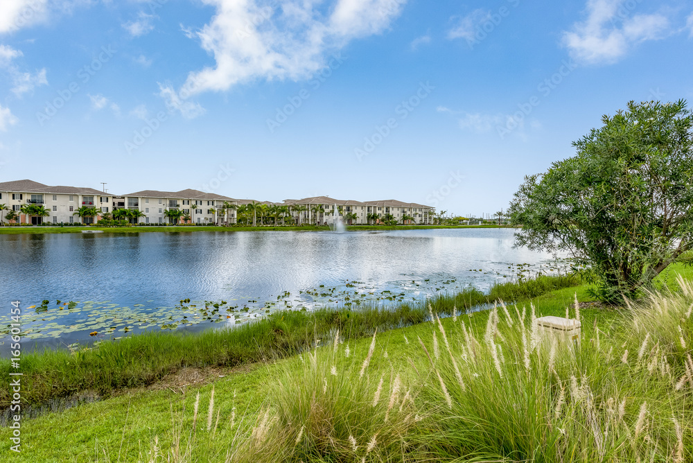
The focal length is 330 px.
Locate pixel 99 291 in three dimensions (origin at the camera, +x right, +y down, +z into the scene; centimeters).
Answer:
(-959, 233, 1280)

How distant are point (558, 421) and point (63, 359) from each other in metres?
6.89

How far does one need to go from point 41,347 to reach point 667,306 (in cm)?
1134

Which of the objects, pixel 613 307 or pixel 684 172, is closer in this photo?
pixel 684 172

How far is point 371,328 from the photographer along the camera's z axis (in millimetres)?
8320

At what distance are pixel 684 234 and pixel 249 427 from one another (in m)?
8.83

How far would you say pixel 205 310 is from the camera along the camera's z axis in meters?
10.3

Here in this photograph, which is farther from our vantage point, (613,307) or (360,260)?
(360,260)

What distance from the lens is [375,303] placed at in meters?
10.5

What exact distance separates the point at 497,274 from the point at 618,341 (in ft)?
45.4

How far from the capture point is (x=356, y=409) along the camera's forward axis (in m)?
2.65

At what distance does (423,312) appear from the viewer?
9.30 meters

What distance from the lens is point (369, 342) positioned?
6953 millimetres

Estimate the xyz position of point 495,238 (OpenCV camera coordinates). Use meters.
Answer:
(23.92, 1.17, 53.06)

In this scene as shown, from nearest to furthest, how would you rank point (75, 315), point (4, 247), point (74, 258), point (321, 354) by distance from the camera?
point (321, 354) < point (75, 315) < point (74, 258) < point (4, 247)

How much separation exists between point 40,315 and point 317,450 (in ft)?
37.0

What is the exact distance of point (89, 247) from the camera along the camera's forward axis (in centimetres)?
2825

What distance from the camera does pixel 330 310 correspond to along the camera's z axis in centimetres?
890

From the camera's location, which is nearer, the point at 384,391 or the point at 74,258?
the point at 384,391

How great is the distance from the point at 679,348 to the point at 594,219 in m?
4.76

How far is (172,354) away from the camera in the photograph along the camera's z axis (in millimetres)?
6043

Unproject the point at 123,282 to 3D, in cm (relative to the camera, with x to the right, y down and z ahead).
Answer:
(-979, 224, 1448)

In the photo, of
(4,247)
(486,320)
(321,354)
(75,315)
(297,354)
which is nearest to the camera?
(321,354)
